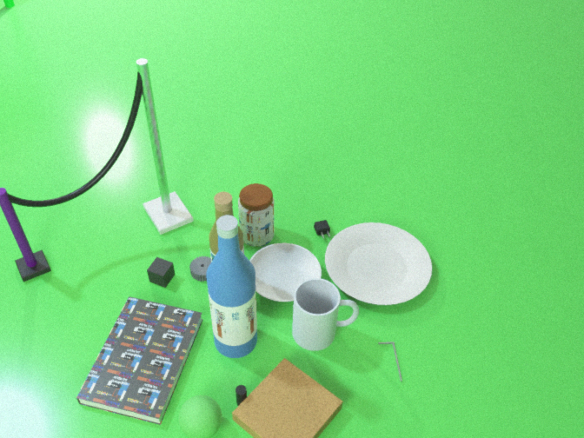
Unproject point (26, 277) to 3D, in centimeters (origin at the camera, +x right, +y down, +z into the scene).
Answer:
(-50.4, 11.1, 115.0)

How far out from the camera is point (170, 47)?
5.720 ft

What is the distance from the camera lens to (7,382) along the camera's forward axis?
3.319 feet

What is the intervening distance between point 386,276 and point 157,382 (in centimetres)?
46.9

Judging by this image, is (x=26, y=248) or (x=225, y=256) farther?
(x=26, y=248)

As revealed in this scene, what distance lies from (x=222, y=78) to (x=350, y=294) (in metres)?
0.780

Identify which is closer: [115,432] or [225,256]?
[225,256]

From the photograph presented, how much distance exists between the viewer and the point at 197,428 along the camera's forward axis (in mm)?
913

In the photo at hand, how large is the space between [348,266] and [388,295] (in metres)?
0.100

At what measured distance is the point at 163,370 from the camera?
1.012m

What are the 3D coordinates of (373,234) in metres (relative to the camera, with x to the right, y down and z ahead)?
(0.165, 0.031, 1.250)

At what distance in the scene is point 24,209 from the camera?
1.287 meters

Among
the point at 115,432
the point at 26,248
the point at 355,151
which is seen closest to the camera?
the point at 115,432

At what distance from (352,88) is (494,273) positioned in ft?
2.162

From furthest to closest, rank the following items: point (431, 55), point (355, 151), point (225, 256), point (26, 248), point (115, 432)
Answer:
point (431, 55), point (355, 151), point (26, 248), point (115, 432), point (225, 256)

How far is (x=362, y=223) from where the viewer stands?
125.7 cm

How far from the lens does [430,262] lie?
3.911 ft

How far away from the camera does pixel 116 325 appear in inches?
42.13

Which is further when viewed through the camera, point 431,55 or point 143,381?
point 431,55

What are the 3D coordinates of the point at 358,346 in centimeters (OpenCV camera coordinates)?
(11.7, 22.3, 108.1)

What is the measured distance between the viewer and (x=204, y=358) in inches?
41.52

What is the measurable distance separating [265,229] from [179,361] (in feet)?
1.020

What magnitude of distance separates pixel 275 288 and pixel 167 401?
0.292 m
